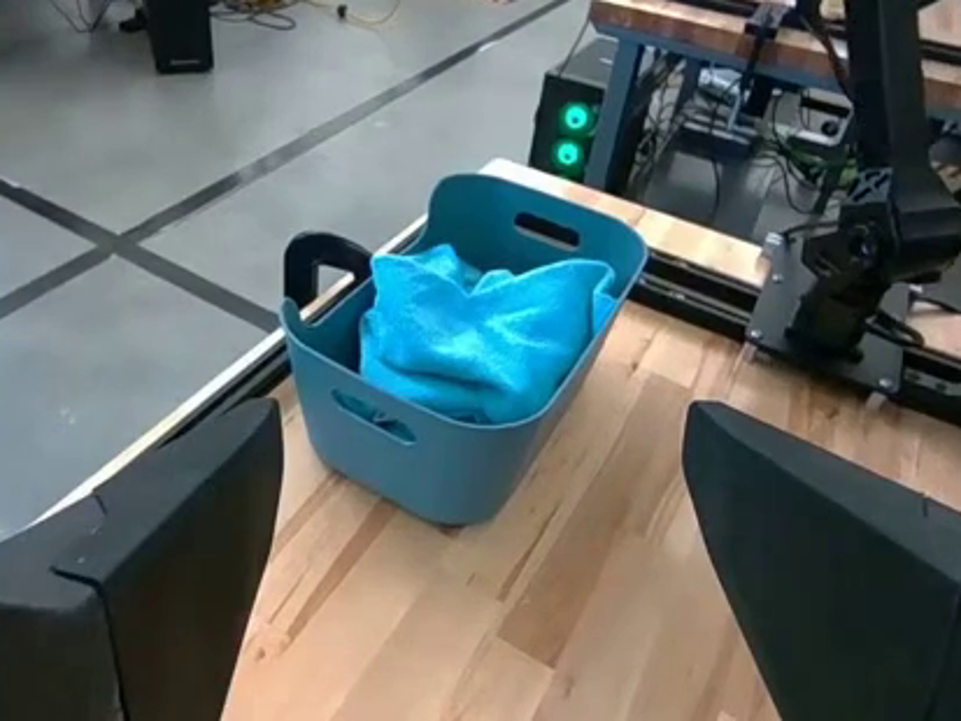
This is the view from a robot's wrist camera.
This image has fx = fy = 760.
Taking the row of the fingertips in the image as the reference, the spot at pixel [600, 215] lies above it.
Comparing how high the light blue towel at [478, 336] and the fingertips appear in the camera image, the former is higher.
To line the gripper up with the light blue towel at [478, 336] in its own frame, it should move 3 cm to the right and 15 cm down.
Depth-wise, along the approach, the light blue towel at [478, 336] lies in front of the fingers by 40 cm.
